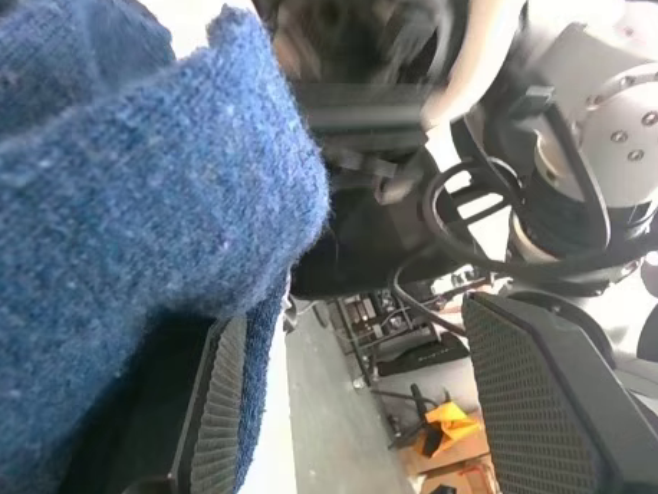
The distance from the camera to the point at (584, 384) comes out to 68mm.
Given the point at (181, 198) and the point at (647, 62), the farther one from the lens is the point at (647, 62).
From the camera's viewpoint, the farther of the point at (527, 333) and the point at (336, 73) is the point at (336, 73).
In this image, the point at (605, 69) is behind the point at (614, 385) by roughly 115mm.
